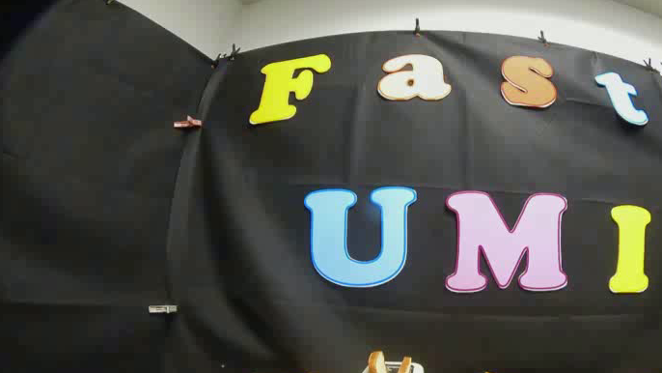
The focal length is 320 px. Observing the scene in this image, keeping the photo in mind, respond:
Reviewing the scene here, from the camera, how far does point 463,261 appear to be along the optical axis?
72.6cm

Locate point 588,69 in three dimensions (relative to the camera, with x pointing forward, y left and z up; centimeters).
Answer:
(82.0, -88.4, 58.4)

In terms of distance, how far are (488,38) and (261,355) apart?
1.44 metres

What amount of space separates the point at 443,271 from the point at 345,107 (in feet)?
2.08

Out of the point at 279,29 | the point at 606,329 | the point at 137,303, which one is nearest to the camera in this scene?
the point at 606,329

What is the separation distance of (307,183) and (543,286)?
0.74 m

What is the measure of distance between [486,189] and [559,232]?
9.68 inches

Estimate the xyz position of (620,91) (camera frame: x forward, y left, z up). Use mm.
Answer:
(759, -1002, 500)

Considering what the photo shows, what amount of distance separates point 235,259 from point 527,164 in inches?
35.74

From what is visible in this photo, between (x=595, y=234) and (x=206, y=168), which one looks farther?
(x=206, y=168)

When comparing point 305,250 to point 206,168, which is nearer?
point 305,250

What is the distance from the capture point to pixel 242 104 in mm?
1110

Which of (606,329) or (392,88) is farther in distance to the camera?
(392,88)

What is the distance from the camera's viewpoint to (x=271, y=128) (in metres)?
1.03

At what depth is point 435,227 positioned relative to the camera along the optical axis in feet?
2.56

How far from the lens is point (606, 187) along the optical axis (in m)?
0.68

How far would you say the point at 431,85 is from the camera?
0.93m

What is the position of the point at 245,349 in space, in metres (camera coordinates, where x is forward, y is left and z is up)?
(0.818, 0.289, -0.535)

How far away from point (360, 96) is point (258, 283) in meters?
0.72

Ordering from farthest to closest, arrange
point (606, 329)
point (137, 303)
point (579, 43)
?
point (579, 43), point (137, 303), point (606, 329)

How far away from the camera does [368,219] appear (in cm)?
83.8

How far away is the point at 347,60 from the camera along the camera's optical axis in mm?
1055

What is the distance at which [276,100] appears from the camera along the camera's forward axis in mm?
1081
